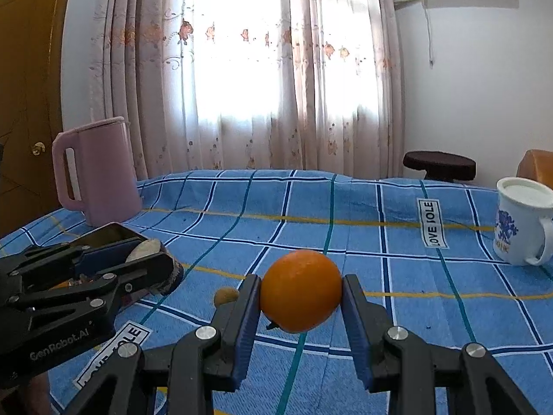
<question>Which horizontal direction in the camera image points from the orange at (301, 287) toward the white printed mug at (524, 229): left or right?</question>
<answer>right</answer>
<question>In a re-render with exponential distance fog, which would show weaker contrast, the dark stool at (444, 167) or the white printed mug at (524, 229)?</question>
<answer>the dark stool</answer>
<question>With +z pointing forward from the camera, does the dark stool at (444, 167) have the lesser z coordinate compared with the white printed mug at (524, 229)?</question>
<answer>no</answer>
<question>If the robot exchanged the positions of the orange at (301, 287) and the white printed mug at (524, 229), would the orange at (301, 287) appear on the left or right of the white printed mug at (524, 229)?</question>
<answer>right</answer>
<question>Sweeping the gripper from the image's left edge toward its right edge, which object does it meet first, the dark stool at (444, 167) or the pink jug at (100, 145)?</question>
<answer>the pink jug</answer>
